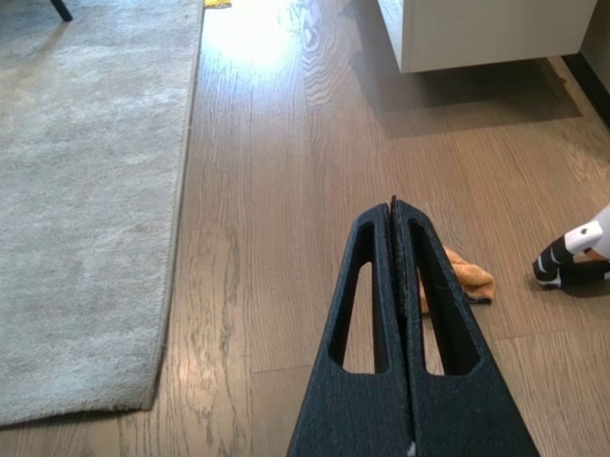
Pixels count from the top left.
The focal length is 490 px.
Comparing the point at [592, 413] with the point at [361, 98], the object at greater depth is the point at [361, 98].
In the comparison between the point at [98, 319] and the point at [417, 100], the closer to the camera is the point at [98, 319].
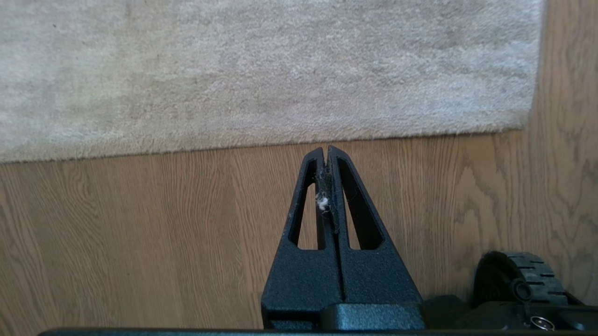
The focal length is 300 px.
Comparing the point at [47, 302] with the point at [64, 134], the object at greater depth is the point at [47, 302].
